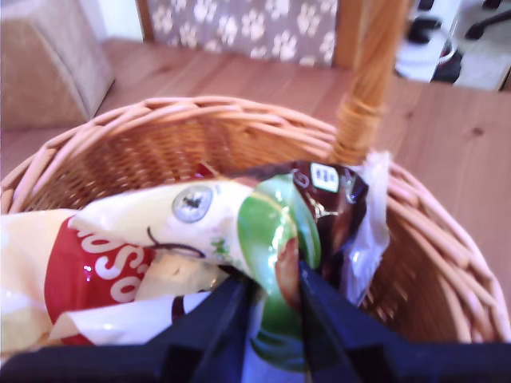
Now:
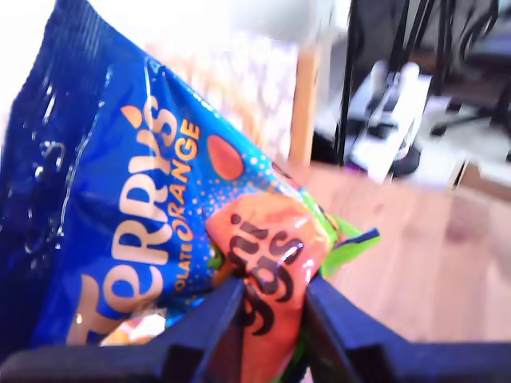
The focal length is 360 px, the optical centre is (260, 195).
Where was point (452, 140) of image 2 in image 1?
[492, 40]
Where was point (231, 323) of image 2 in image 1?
on the gripper
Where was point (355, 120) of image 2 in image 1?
hidden
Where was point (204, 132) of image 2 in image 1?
out of view
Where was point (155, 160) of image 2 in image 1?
out of view
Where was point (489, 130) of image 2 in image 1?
out of view
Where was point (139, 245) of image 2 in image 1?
out of view
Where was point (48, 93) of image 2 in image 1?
out of view
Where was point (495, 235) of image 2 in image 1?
out of view
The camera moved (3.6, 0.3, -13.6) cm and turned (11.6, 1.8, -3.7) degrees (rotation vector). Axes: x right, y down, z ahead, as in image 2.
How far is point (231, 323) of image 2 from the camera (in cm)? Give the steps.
Same point in image 1: it moves with the camera, so can't triangulate
Depth ≈ 9.8 cm
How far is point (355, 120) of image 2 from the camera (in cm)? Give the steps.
Same point in image 1: hidden, so can't triangulate
Depth ≈ 149.5 cm
